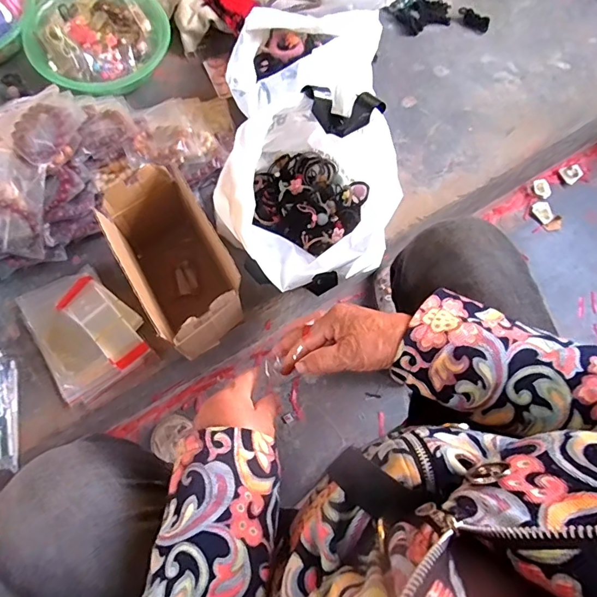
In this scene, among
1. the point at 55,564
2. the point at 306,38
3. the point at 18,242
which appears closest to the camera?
the point at 55,564

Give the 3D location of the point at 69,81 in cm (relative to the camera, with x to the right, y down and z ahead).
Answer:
(-37.8, -35.9, 71.8)

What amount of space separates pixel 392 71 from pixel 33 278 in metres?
0.745

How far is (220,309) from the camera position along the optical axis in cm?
54.2

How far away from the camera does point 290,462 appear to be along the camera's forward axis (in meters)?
0.806

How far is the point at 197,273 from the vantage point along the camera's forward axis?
2.321 ft

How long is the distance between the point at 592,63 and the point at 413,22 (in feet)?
1.267

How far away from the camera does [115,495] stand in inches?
15.11

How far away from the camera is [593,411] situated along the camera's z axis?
321 mm

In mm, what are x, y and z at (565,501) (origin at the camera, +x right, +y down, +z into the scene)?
(126, 96, 206)

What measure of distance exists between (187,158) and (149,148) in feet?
0.199

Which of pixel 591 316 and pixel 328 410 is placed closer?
pixel 328 410

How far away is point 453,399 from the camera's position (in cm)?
37.5

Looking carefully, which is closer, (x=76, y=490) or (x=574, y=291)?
(x=76, y=490)

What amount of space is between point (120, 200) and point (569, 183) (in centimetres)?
100.7

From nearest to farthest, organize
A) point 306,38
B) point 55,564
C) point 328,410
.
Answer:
point 55,564, point 306,38, point 328,410

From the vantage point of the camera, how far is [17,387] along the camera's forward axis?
24.27 inches

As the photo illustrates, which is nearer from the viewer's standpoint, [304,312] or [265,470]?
[265,470]

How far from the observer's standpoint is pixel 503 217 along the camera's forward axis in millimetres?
995

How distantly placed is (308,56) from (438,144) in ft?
0.969

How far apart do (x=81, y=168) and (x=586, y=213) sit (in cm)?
106.2

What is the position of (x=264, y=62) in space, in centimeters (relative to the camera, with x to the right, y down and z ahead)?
(-5.7, -39.3, 72.5)

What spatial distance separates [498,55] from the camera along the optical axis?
893 mm
